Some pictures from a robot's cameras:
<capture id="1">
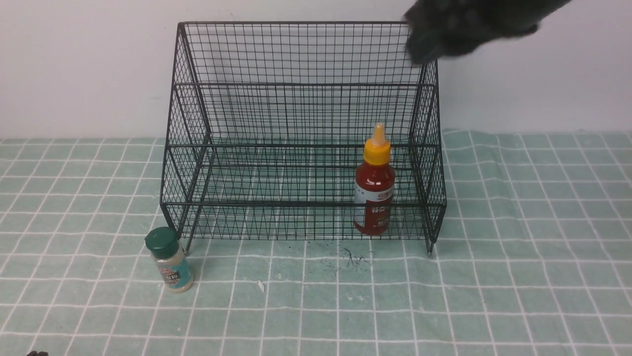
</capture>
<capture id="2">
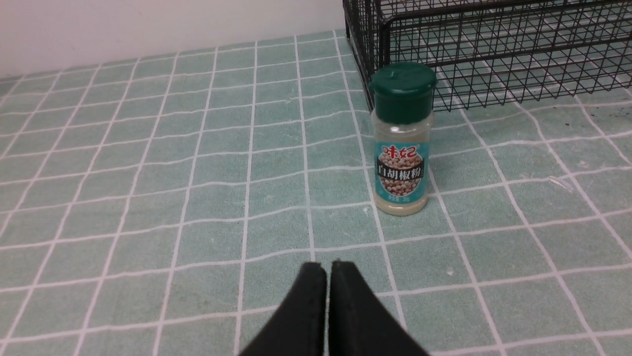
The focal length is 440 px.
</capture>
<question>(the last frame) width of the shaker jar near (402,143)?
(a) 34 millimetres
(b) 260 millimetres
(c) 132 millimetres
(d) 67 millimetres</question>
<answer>a</answer>
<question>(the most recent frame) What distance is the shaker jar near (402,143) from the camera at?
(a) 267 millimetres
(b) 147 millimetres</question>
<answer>a</answer>
